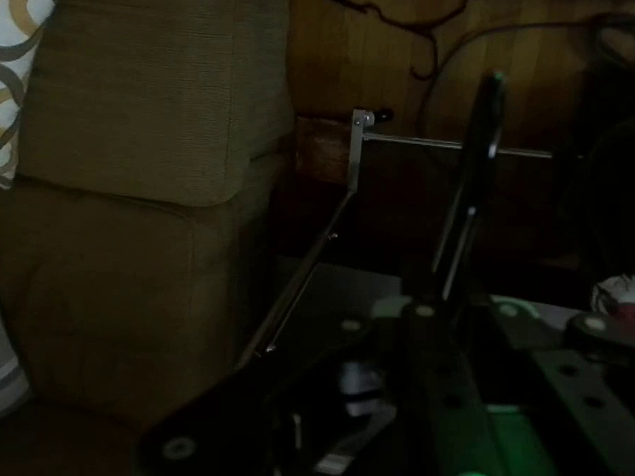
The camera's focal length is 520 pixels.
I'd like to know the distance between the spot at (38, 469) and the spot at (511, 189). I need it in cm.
Around 111.1 centimeters, point to point.
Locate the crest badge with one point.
I can't spot any crest badge.
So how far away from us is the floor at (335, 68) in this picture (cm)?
It's 116.2 centimeters away.
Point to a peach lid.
This image doesn't seem to have a peach lid in it.
